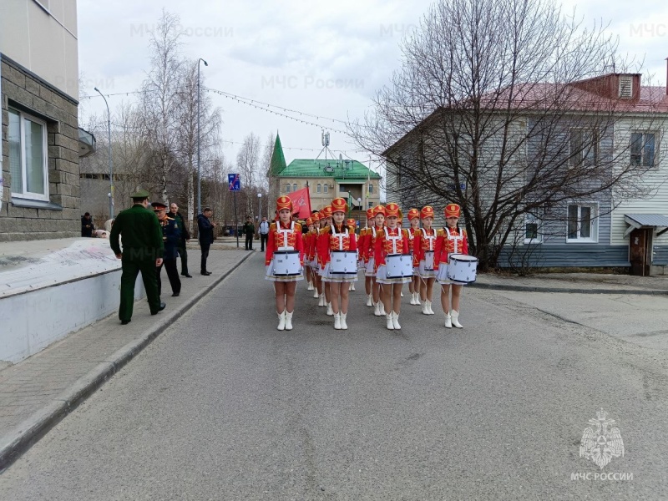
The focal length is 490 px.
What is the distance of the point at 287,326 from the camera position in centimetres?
748

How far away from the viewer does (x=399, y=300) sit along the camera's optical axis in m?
7.57

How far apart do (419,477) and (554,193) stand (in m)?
14.7

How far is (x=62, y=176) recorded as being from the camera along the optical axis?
9.03 m

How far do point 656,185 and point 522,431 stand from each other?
21.7 metres

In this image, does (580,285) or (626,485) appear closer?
(626,485)

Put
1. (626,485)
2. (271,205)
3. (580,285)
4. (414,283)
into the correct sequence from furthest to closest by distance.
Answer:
(271,205), (580,285), (414,283), (626,485)

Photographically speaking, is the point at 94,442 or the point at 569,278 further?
the point at 569,278

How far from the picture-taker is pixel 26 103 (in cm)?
793

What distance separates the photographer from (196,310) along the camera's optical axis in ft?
30.2

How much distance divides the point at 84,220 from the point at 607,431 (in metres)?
19.9

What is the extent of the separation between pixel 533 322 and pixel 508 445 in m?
5.43

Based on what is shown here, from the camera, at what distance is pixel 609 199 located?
18.1m

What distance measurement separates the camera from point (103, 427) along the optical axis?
385cm

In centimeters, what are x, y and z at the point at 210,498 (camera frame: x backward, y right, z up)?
(-283, -71, -142)

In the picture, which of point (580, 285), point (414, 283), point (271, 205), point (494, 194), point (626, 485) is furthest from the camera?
point (271, 205)

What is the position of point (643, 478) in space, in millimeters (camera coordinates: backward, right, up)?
(-3086, 1933, -1427)

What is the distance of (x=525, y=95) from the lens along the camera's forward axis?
15.8 metres

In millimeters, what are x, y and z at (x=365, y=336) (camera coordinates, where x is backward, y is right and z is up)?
(-7168, 455, -1242)

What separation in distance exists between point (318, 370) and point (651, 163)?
1959 centimetres

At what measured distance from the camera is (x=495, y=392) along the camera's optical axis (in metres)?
4.70

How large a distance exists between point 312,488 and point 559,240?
2031 cm

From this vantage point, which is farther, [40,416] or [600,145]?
[600,145]
